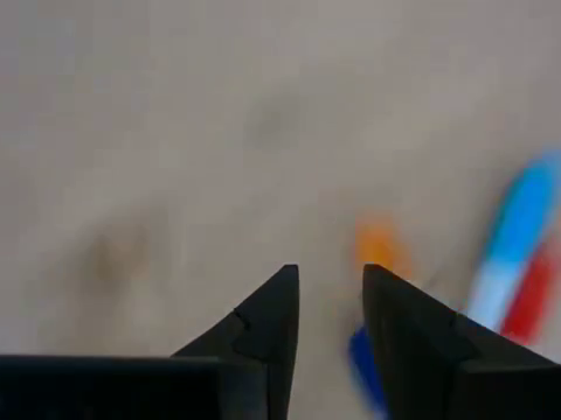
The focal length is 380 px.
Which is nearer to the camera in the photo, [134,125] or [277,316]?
[277,316]

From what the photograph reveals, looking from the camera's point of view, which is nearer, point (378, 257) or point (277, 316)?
point (277, 316)

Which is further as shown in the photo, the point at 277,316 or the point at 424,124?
the point at 424,124

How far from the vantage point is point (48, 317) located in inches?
6.57

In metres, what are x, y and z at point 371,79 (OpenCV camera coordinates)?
(0.040, -0.057, 0.167)

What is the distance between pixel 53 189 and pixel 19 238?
2.7cm

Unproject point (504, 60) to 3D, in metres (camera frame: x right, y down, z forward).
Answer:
(0.098, -0.066, 0.164)

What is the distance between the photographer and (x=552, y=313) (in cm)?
15.5

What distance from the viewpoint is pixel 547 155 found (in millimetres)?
160

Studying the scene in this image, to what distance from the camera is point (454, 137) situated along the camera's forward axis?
0.163 metres

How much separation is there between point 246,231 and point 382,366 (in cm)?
9.2

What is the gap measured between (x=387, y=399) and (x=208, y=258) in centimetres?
10.1

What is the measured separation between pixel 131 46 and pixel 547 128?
0.188 metres

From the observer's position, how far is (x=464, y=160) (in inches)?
6.36

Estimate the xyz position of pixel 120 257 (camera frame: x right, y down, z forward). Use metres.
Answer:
(-0.070, 0.021, 0.167)

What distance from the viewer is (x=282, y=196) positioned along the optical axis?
0.541 feet

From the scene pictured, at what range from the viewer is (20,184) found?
172 millimetres

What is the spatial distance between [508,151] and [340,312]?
10.0 centimetres

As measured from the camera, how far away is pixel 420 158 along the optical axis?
0.534ft

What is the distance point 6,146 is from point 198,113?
0.297ft

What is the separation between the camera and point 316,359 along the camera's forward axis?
15.8 centimetres
